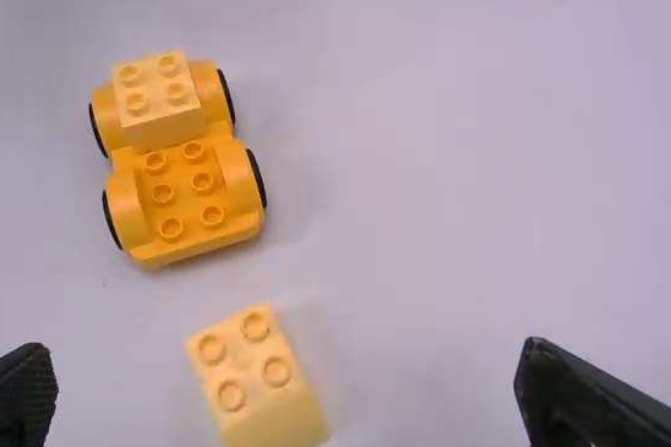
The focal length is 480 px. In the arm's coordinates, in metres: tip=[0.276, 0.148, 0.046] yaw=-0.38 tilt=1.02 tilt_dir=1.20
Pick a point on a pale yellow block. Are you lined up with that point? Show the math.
Pale yellow block: at (263, 403)
Spot straight below the gripper: (286, 414)
Offset right in the image ≈ -0.006 m
Offset up in the image ≈ 0.003 m
Image right, in the arm's axes = (cos(yaw), sin(yaw)) = (cos(-0.38), sin(-0.38)) = (0.929, -0.371)
Image up, in the arm's axes = (-sin(yaw), cos(yaw)) = (0.371, 0.929)
Move = offset right × image right + offset up × image up = -0.006 × (0.929, -0.371) + 0.003 × (0.371, 0.929) = (-0.004, 0.005) m
Goal = tip + move = (0.276, 0.148) + (-0.004, 0.005) = (0.272, 0.153) m
Distance to move = √((-0.004)² + 0.005²) = 0.006 m
Lined up (within 0.02 m)? 0.006 < 0.02, so yes
